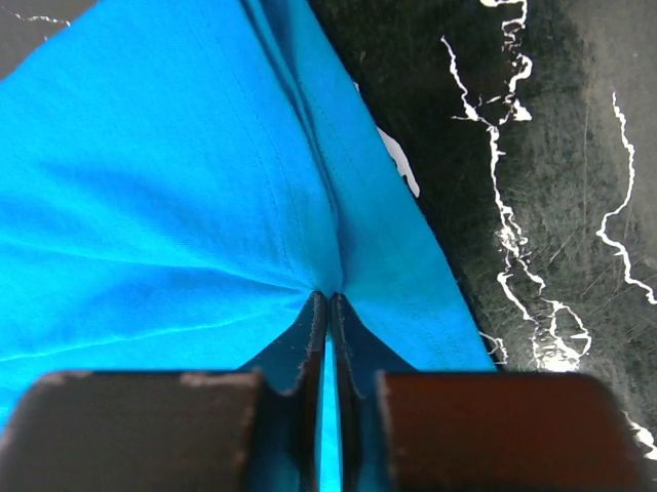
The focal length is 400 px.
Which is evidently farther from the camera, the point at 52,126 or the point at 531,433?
the point at 52,126

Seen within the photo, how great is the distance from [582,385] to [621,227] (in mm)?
114

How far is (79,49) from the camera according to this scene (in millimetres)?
132

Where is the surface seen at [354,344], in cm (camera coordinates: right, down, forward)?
(0.5, 2.3, 9.6)

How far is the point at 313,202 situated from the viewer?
138 millimetres

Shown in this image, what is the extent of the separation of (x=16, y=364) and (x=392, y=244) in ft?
0.689

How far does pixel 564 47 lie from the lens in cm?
10.6

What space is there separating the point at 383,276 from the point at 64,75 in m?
0.133

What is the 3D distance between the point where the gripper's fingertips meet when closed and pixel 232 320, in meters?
0.049

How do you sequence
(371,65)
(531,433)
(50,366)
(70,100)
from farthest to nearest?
(50,366), (70,100), (371,65), (531,433)

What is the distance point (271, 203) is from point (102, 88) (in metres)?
0.070

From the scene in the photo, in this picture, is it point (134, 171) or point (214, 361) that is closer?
point (134, 171)

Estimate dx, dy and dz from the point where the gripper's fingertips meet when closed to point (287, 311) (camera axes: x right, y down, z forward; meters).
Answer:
(-0.017, 0.006, 0.018)

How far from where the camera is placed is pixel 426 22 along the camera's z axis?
111mm

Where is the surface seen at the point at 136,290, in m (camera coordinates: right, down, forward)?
(-0.085, 0.017, 0.173)

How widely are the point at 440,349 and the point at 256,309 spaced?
0.252 feet

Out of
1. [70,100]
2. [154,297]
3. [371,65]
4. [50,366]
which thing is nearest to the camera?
[371,65]

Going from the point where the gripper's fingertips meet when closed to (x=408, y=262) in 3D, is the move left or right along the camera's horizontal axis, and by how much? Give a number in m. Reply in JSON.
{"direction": "right", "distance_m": 0.029}

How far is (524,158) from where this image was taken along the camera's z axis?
12.1 centimetres

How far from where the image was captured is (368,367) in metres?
0.082

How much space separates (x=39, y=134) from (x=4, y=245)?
5.9cm

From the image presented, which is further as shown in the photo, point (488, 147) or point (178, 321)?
point (178, 321)

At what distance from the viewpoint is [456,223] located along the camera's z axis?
0.136m

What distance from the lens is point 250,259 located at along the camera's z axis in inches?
6.01

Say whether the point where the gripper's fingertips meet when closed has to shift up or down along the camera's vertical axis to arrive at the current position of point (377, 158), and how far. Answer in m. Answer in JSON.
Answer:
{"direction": "up", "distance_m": 0.049}

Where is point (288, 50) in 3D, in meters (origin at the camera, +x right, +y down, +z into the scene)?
(-0.013, -0.060, 0.119)

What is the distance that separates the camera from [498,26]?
107 millimetres
